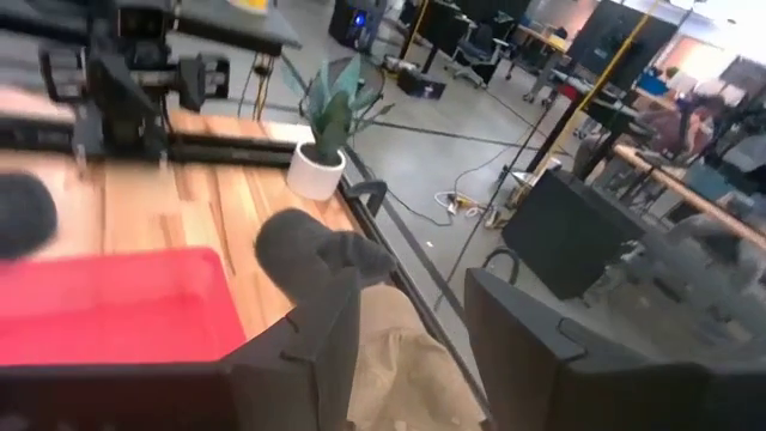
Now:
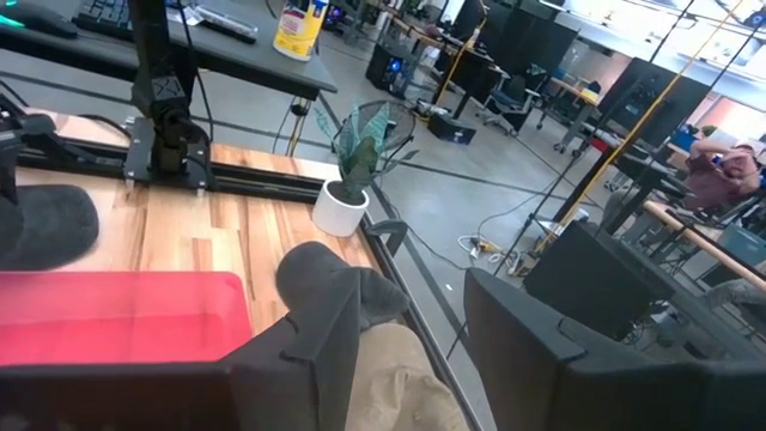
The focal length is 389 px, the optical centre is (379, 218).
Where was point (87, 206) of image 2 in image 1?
[37, 189]
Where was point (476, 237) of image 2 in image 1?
[453, 193]
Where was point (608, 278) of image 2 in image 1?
[582, 223]
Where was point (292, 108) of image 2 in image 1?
[255, 67]
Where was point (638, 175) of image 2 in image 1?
[608, 120]
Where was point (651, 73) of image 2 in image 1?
[619, 15]
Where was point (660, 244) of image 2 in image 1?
[628, 187]
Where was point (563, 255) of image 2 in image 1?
[538, 205]
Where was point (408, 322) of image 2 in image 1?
[397, 283]
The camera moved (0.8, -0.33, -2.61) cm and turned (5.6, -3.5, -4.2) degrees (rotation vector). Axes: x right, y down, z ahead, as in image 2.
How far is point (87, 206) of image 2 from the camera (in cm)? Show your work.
Match in image 1: (37, 189)
Lens distortion: small
Corrected for the turn = (37, 189) rotated by (-5.6, 3.5, 4.2) degrees = (80, 205)
Parallax in x = 80 - 87 = -7 px, too small to triangulate
Depth by eye ≈ 53.0 cm
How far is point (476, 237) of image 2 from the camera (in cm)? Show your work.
Match in image 1: (453, 193)
Lens distortion: small
Corrected for the turn = (453, 193) rotated by (-5.6, 3.5, 4.2) degrees = (478, 237)
Parallax in x = 478 - 476 = 2 px, too small to triangulate
Depth by eye ≈ 303.1 cm
